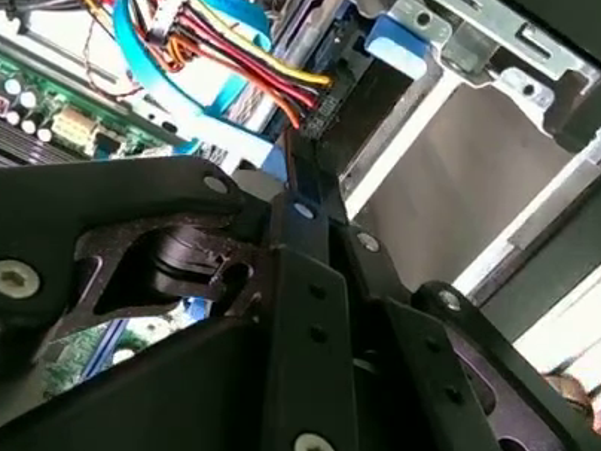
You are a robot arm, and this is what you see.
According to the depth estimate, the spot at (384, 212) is 31.6 centimetres from the camera.
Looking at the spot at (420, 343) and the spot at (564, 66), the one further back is the spot at (564, 66).
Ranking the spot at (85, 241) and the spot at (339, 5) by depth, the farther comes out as the spot at (339, 5).
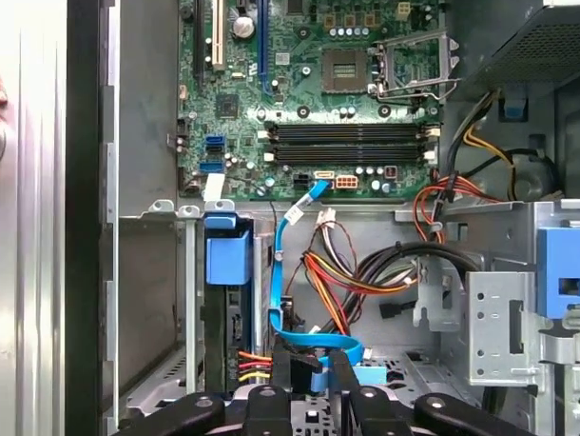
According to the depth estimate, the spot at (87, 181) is 20.1 centimetres from the camera.
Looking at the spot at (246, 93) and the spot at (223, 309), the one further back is the spot at (246, 93).
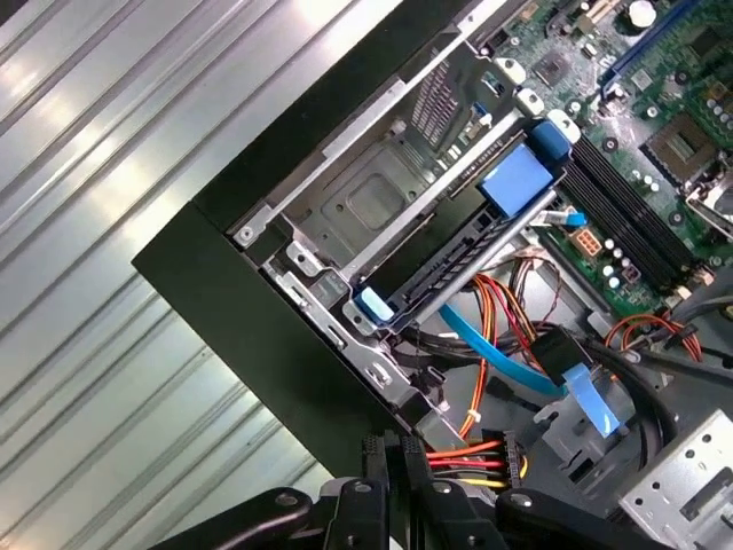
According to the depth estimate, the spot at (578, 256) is 33.7 centimetres from the camera.
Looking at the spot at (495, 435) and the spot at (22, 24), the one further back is the spot at (22, 24).
